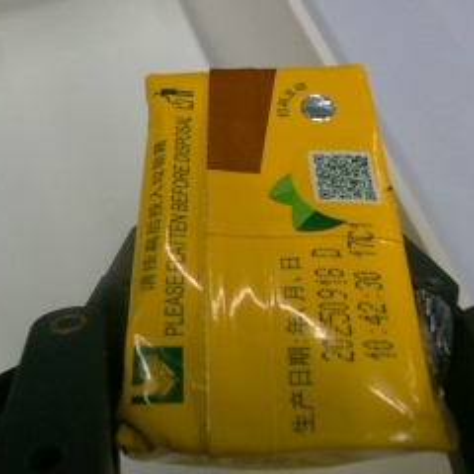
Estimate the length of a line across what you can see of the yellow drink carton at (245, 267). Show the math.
Physical span ≈ 4.7 cm
Edge pixels: (134, 271), (408, 263)
Span in pixels = √((408 − 134)² + (271 − 263)²) = 274 px
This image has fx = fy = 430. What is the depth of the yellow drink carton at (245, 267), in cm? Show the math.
Depth = focal length × physical span / span in pixels = 430 × 4.7 / 274 = 7.4 cm
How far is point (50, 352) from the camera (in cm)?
6.5
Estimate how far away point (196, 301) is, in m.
0.071
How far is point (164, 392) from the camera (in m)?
0.066
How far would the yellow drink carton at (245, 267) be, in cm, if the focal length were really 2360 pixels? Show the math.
Depth = focal length × physical span / span in pixels = 2360 × 4.7 / 274 = 40.5 cm
